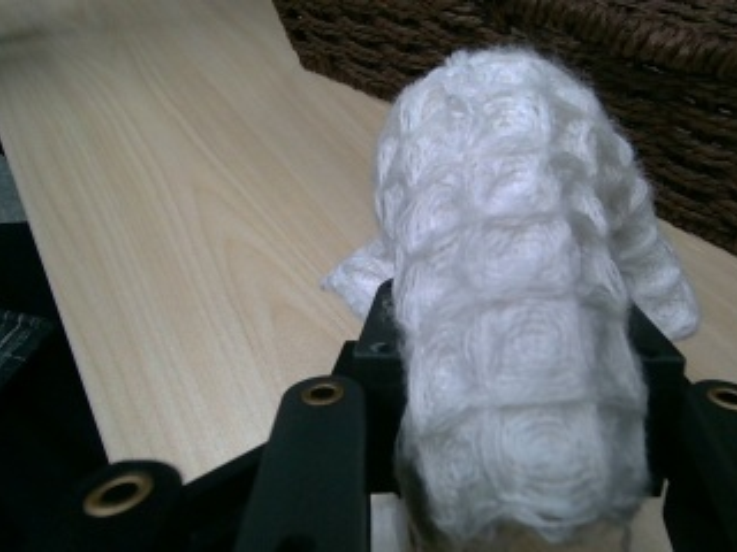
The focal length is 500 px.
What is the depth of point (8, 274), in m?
0.285
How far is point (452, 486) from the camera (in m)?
0.062
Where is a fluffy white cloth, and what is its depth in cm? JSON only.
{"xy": [519, 247], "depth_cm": 6.6}
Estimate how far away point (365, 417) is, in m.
0.065
